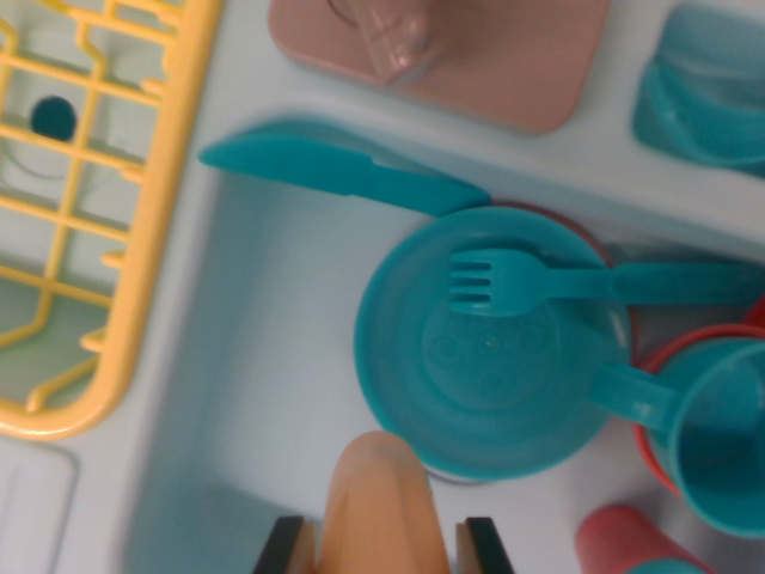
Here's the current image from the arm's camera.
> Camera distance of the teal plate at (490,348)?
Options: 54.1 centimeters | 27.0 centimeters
27.0 centimeters
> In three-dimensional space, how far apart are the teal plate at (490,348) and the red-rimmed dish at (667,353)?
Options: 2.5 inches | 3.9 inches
2.5 inches
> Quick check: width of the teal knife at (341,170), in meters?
0.015 meters
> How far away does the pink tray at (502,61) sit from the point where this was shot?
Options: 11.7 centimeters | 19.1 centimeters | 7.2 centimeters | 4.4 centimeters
19.1 centimeters
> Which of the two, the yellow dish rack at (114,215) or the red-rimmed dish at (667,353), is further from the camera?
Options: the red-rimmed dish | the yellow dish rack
the yellow dish rack
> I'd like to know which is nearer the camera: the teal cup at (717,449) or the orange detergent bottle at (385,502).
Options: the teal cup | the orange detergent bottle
the orange detergent bottle
